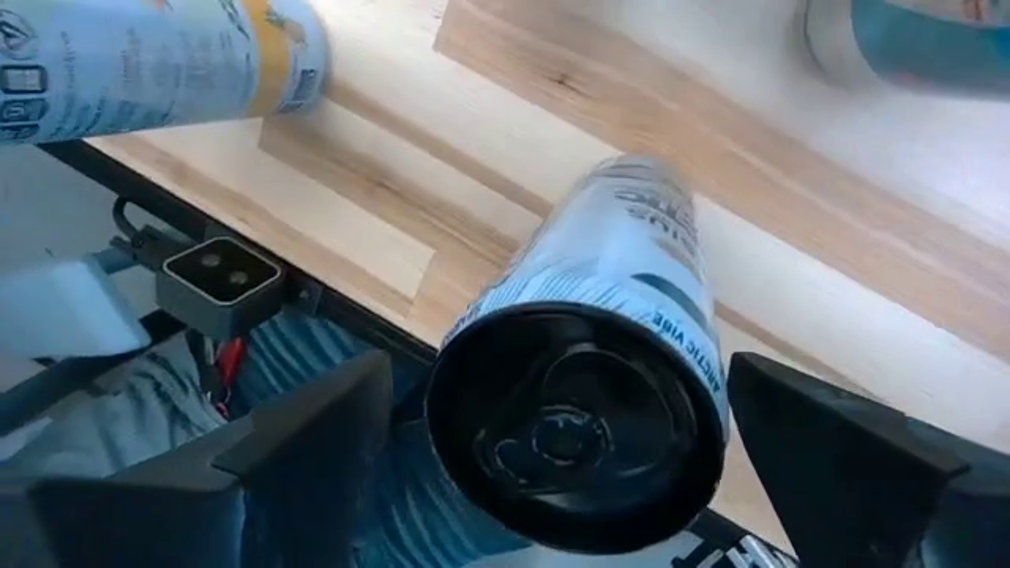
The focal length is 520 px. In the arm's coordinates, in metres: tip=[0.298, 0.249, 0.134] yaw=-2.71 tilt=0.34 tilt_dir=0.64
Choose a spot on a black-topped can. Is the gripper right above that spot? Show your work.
Black-topped can: pixel (576, 401)
Where the gripper would land: (561, 375)
Error right in the picture ~ 0.006 m
Error up in the picture ~ 0.005 m, ignoring height (the point only appears below the landing spot because of the viewpoint)
Picture right, in the arm's axes = (cos(yaw), sin(yaw)) = (cos(-2.71), sin(-2.71)) = (-0.908, -0.418)
Picture up, in the arm's axes = (-sin(yaw), cos(yaw)) = (0.418, -0.908)
Move = error right * picture right + error up * picture up = 0.006 * (-0.908, -0.418) + 0.005 * (0.418, -0.908) = (-0.003, -0.007) m
New position = tip + move = (0.298, 0.249) + (-0.003, -0.007) = (0.295, 0.242) m
Length of the move = sqrt((-0.003)**2 + (-0.007)**2) = 0.008 m
Lined up (within 0.02 m)? 0.008 < 0.02, so yes
